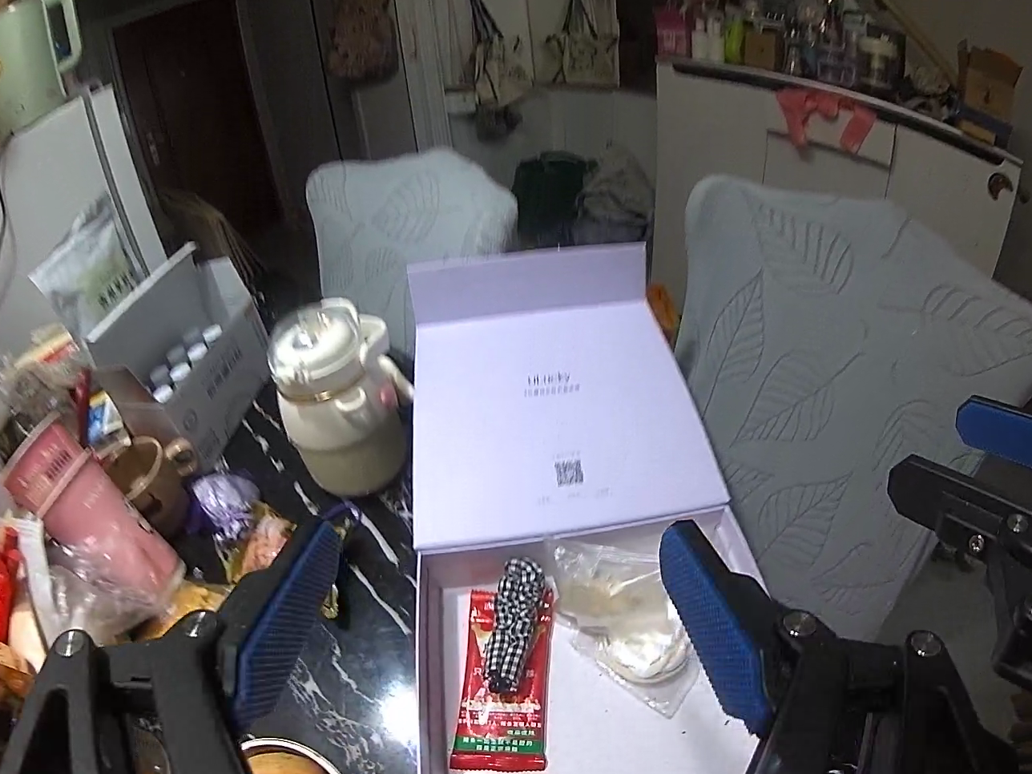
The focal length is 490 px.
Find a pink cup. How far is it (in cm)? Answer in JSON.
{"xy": [94, 513], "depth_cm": 27.6}
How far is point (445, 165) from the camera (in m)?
0.563
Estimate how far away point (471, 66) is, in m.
1.599
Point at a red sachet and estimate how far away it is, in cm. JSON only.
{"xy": [503, 704], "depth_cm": 26.6}
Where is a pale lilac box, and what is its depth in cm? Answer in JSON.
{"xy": [429, 729], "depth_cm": 23.9}
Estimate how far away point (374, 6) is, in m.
1.475
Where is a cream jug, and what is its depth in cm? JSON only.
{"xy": [340, 400], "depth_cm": 35.7}
